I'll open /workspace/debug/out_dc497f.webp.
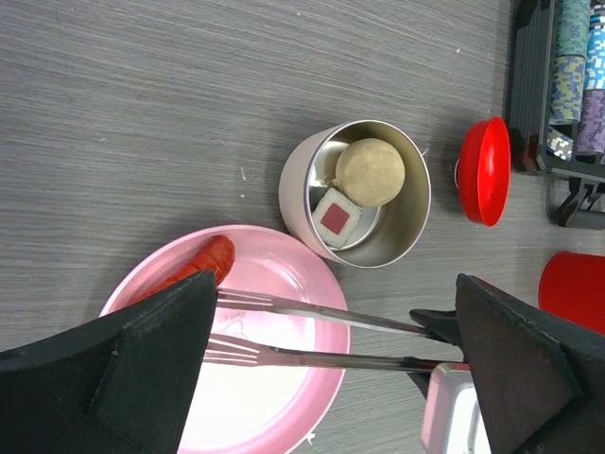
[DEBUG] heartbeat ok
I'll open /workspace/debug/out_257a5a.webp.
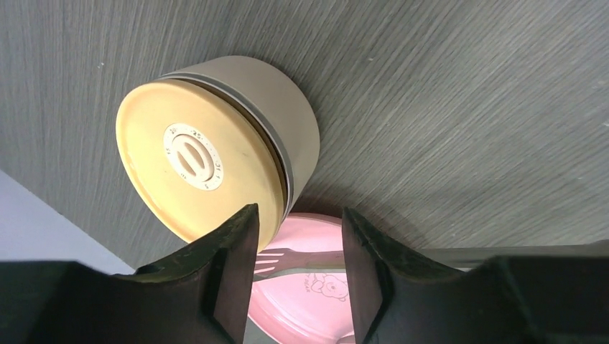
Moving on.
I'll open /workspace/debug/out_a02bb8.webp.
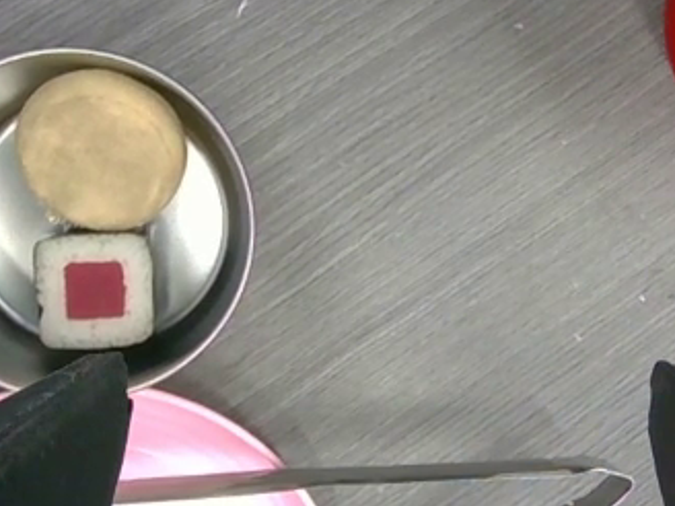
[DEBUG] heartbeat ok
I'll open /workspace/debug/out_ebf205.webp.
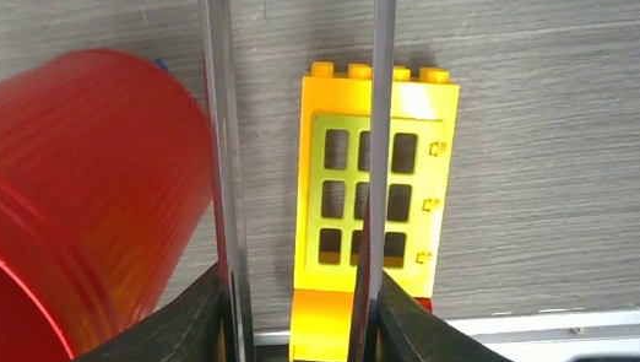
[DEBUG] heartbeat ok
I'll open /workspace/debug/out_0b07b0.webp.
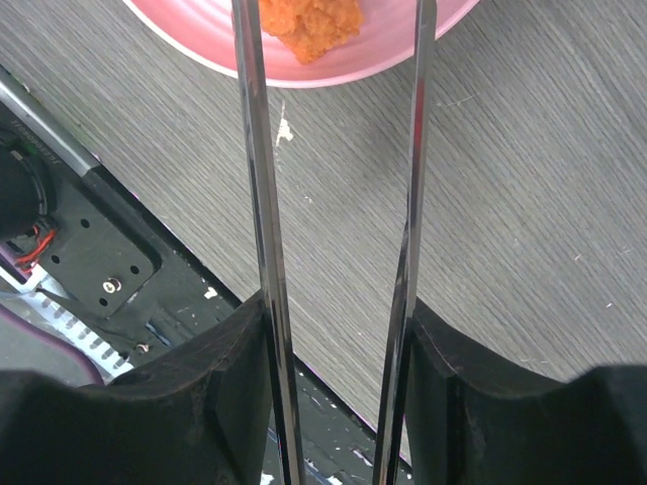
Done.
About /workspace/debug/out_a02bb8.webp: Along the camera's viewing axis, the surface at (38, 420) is 0.116 m out.
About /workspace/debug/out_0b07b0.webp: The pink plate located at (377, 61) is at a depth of 0.179 m.
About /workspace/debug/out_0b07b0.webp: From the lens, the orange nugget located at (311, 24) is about 0.171 m away.
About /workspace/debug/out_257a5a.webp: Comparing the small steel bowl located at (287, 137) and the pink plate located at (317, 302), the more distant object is the pink plate.
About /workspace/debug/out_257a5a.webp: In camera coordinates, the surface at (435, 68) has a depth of 0.175 m.
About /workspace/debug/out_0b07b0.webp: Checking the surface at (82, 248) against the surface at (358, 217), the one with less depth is the surface at (358, 217).
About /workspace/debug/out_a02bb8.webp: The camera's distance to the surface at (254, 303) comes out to 0.368 m.
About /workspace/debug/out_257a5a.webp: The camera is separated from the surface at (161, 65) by 0.242 m.
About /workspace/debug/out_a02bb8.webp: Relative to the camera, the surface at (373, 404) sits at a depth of 0.376 m.
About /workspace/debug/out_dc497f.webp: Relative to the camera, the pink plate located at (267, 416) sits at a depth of 0.351 m.
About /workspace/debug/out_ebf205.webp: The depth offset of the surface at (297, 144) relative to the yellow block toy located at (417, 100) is 0.044 m.
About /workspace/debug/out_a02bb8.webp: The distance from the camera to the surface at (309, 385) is 0.373 m.
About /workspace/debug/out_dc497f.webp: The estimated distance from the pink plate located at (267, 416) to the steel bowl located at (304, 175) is 0.210 m.
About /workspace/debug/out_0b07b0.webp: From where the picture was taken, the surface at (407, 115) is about 0.212 m away.
